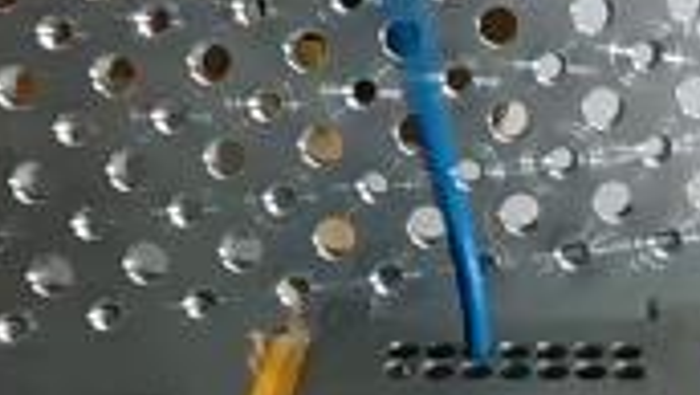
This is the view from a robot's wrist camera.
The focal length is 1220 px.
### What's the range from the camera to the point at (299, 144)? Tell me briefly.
About 260 mm.

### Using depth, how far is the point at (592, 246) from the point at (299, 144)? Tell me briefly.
Close to 66 mm.

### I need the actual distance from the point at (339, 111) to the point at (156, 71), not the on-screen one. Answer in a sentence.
They're about 38 mm apart.

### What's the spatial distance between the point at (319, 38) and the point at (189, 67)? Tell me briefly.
Looks like 27 mm.

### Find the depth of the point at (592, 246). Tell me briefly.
256 mm or so.

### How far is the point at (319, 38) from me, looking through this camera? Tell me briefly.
Approximately 260 mm.

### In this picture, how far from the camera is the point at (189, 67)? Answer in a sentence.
I'd estimate 260 mm.

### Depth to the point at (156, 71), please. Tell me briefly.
Somewhere near 260 mm.

